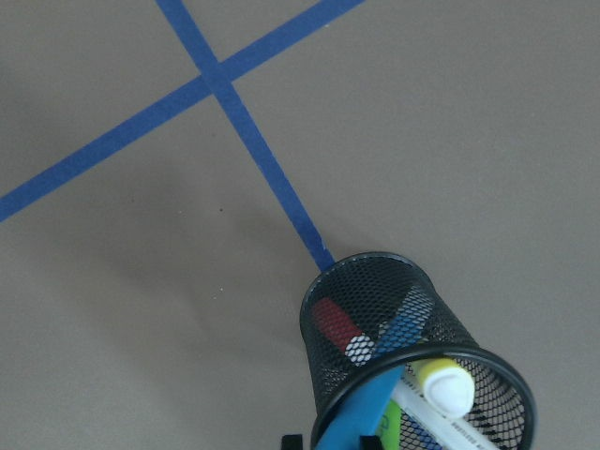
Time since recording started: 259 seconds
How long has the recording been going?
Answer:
259 seconds
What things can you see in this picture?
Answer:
I can see a mesh cup holding several marker-like items, and crossing strips of tape on a plain surface.
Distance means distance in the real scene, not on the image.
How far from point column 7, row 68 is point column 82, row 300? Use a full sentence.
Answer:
The actual distance between point column 82, row 300 and point column 7, row 68 is close to 12.2cm.
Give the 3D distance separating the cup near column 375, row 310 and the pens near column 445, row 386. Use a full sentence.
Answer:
As the crow flies, the cup near column 375, row 310 to the pens near column 445, row 386 is 4.9cm.
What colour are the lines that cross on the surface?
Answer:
The crossing lines are blue.
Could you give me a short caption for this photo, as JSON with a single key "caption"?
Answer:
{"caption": "A mesh holder of markers on a plain surface marked with crossing tape lines"}
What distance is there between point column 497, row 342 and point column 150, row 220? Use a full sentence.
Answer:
A straight line from point column 497, row 342 to point column 150, row 220 would be 22.1cm long.
